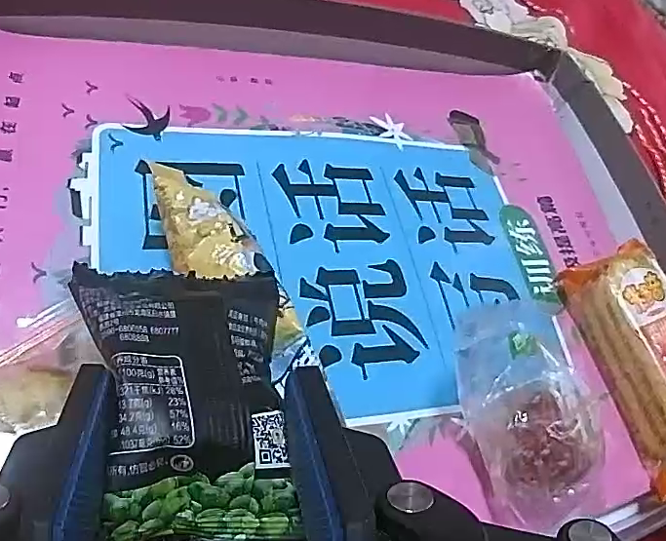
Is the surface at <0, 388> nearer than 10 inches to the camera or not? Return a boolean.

true

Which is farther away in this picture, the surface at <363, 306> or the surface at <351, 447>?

surface at <363, 306>

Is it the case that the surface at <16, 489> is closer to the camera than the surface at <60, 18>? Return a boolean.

true

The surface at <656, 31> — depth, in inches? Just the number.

18.1

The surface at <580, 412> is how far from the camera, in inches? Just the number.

6.4

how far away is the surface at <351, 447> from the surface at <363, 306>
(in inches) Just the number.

4.0

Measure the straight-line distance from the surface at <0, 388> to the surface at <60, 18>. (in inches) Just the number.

6.5

